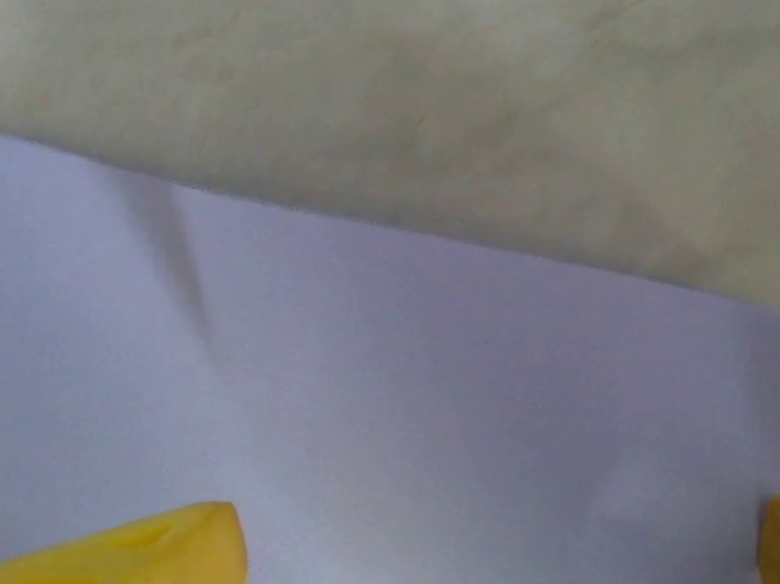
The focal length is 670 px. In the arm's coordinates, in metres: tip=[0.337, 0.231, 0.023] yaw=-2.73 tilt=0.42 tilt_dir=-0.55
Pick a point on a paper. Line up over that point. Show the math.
Paper: at (499, 465)
Where the gripper would land: (516, 506)
Gap right in the image ≈ -0.003 m
Gap up in the image ≈ 0.007 m
Image right, in the arm's axes = (cos(yaw), sin(yaw)) = (cos(-2.73), sin(-2.73)) = (-0.916, -0.400)
Image up, in the arm's axes = (-sin(yaw), cos(yaw)) = (0.400, -0.916)
Move = gap right * image right + gap up * image up = -0.003 * (-0.916, -0.400) + 0.007 * (0.400, -0.916) = (0.006, -0.005) m
Goal = tip + move = (0.337, 0.231) + (0.006, -0.005) = (0.343, 0.226) m
Length of the move = sqrt(0.006^2 + (-0.005)^2) = 0.008 m
Already lined up (within 0.02 m)? 0.008 < 0.02, so yes
